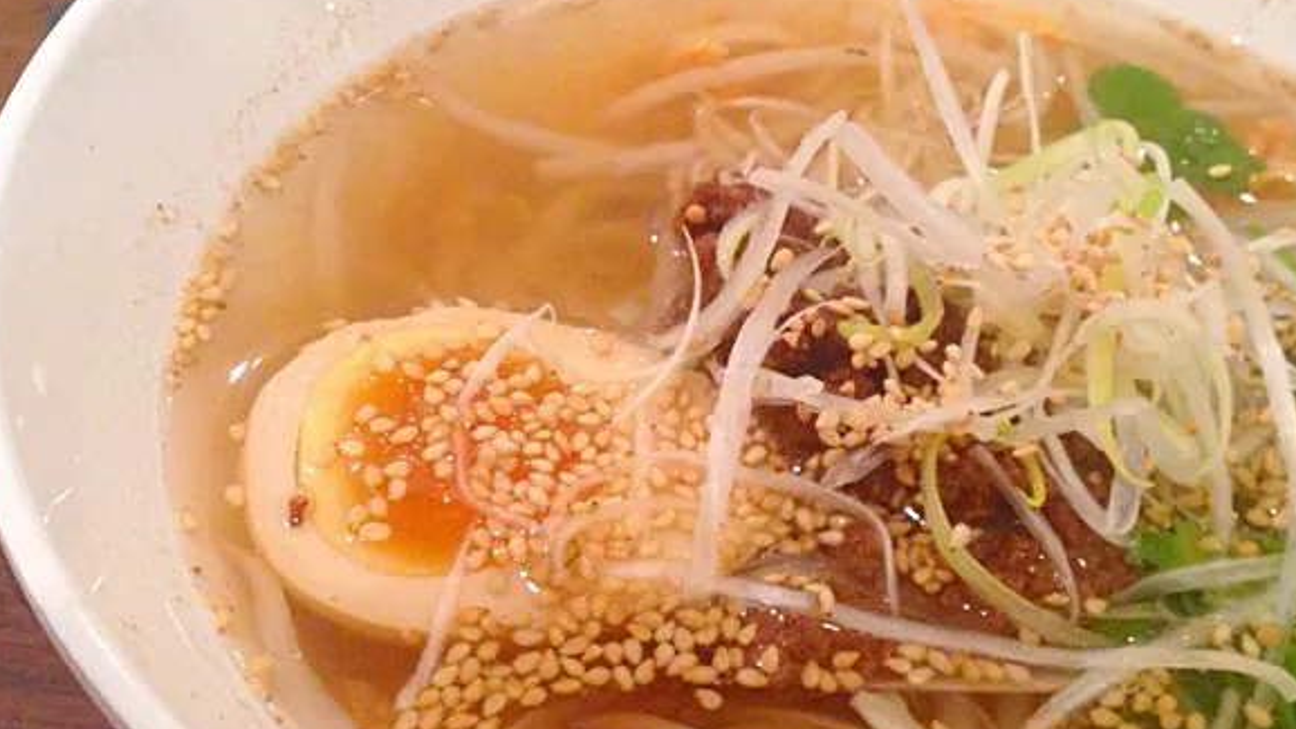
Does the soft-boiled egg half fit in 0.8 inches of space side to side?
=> no
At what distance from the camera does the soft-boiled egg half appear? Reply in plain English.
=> From where the picture was taken, the soft-boiled egg half is about 8.8 inches away.
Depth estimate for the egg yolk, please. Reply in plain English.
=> Relative to the camera, the egg yolk sits at a depth of 8.8 inches.
